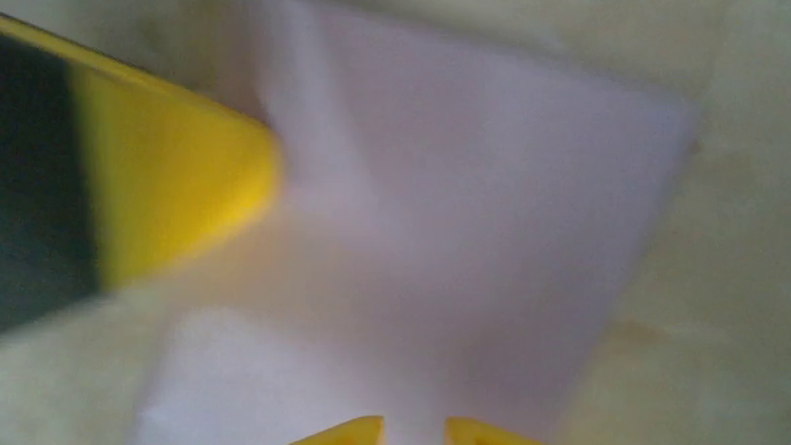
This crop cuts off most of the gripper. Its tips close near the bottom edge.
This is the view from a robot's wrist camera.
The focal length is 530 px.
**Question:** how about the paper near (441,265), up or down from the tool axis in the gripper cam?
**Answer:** up

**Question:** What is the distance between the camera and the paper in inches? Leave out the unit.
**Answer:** 4.0

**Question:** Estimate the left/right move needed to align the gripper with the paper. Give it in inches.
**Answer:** 0.2 right

